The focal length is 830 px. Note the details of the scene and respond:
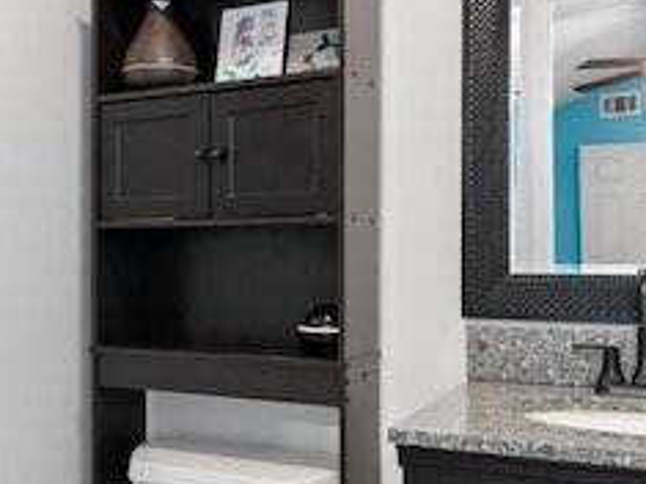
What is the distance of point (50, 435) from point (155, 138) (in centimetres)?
74

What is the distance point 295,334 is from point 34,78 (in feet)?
2.81

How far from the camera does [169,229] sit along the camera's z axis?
6.88 feet

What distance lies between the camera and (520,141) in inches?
73.1

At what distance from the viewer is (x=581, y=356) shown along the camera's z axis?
1777 mm

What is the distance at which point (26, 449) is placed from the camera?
181 centimetres

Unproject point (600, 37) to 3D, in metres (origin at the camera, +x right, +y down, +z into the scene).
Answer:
(0.56, -0.42, 1.83)

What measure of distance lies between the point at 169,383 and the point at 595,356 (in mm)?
930

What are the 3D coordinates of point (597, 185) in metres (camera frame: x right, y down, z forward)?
(0.56, -0.11, 1.82)

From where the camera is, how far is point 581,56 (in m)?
1.84

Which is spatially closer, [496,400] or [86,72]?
[496,400]

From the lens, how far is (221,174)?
1868 millimetres

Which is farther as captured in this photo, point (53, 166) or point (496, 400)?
point (53, 166)

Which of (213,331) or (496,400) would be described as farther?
(213,331)

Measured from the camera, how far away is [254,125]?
184 centimetres

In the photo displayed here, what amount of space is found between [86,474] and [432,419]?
100 cm

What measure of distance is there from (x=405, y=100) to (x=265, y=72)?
13.3 inches

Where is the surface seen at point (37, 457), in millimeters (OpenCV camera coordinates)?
(-668, 503, 1838)

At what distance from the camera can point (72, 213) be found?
2008mm

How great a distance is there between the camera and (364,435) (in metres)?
1.82

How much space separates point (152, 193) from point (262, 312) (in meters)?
0.40
